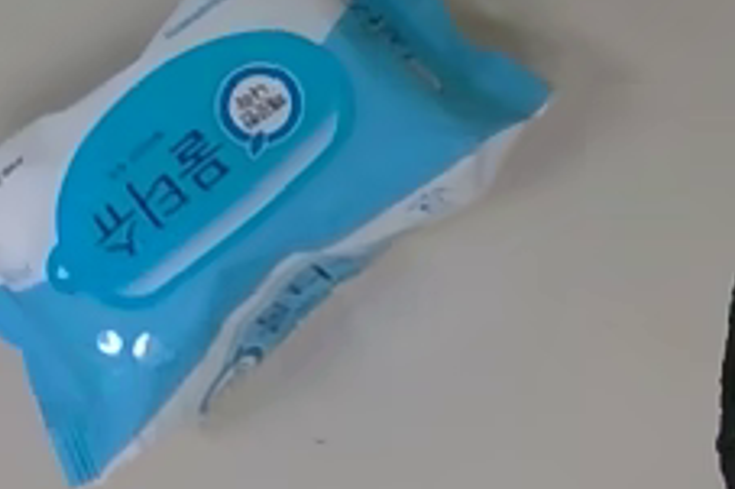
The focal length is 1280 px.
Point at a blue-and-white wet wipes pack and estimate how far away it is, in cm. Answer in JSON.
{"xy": [309, 111], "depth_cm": 29.3}
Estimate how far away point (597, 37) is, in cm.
33.9
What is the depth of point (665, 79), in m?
0.335
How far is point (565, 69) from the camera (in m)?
0.339
